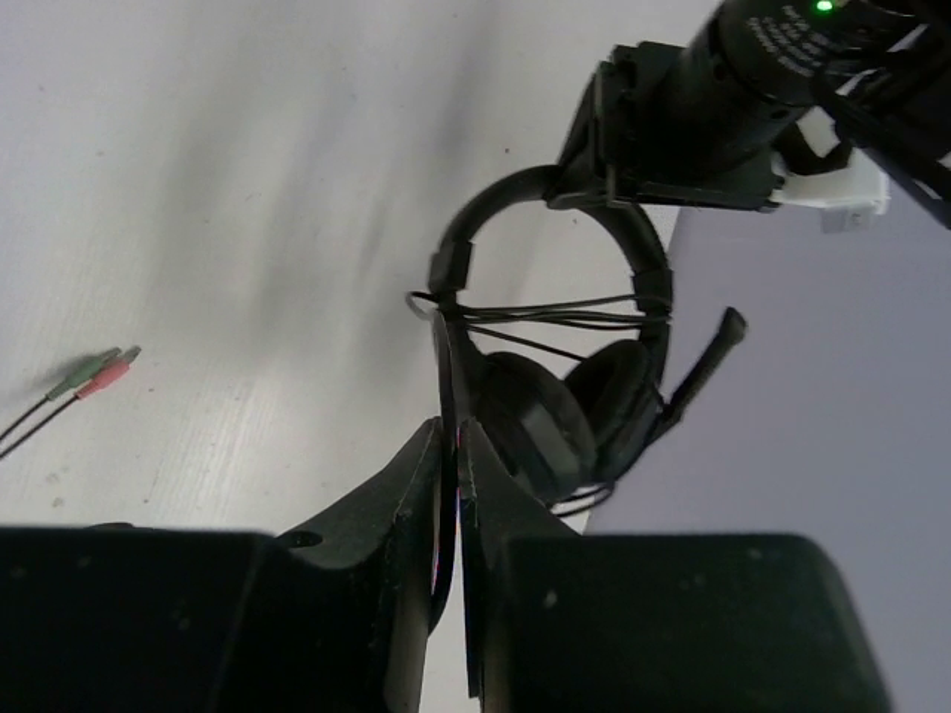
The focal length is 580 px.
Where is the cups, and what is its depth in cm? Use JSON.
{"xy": [565, 401], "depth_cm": 30.2}
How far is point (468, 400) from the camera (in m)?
0.303
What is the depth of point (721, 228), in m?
0.754
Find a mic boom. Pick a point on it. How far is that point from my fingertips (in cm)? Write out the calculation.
Where the fingertips would meet: at (451, 430), depth ≈ 14.9 cm
Mic boom: at (699, 373), depth ≈ 33.8 cm
Forward = object depth - fingertip depth = 33.8 - 14.9 = 18.9 cm
Right of the fingertips ≈ 13.6 cm
Down from the fingertips ≈ -1.2 cm
Total distance = sqrt(forward^2 + right^2 + down^2) = sqrt(18.9^2 + 13.6^2 + (-1.2)^2) = 23.3 cm
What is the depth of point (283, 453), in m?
0.440
